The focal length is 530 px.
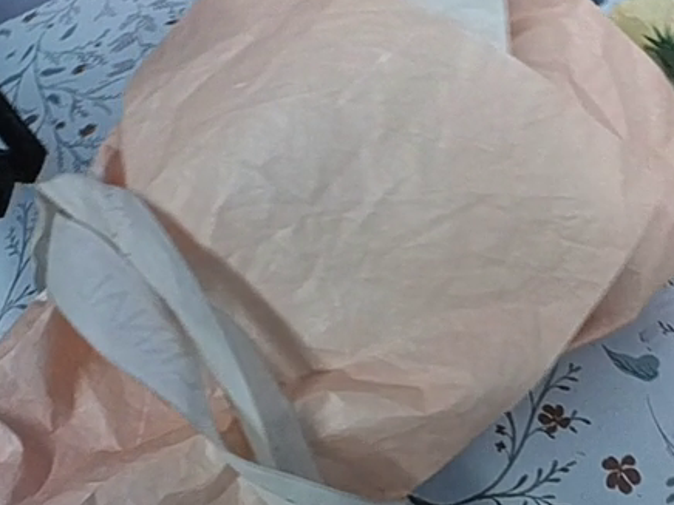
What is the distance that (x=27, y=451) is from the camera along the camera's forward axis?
11.0 centimetres

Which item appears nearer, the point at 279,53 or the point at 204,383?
the point at 204,383

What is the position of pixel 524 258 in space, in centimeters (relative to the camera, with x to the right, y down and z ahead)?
(5.1, 0.1, 13.7)

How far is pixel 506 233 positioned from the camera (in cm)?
13.7

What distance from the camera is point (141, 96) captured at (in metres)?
0.17

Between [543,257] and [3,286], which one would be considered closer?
[543,257]

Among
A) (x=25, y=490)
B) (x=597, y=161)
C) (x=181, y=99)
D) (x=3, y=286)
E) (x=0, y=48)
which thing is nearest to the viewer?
(x=25, y=490)

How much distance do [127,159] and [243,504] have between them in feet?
0.36

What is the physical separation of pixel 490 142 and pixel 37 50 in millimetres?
400

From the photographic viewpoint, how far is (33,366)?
0.12m

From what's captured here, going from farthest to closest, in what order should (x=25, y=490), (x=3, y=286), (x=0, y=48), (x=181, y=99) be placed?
(x=0, y=48), (x=3, y=286), (x=181, y=99), (x=25, y=490)

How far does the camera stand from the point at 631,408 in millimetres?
184

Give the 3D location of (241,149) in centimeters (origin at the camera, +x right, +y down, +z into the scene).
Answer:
(-2.6, -2.9, 14.3)

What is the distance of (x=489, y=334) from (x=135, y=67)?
0.31 meters

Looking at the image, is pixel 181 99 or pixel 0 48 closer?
pixel 181 99

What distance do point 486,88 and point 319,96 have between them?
0.05 metres

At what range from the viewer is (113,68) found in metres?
0.34

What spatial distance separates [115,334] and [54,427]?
0.113 ft

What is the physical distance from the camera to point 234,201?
5.57 inches

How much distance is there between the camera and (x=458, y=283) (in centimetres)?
13.9

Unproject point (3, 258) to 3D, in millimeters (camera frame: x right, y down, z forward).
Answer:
(-177, 1, 243)

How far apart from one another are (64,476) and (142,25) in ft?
1.19

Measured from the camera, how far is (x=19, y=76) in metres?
0.35
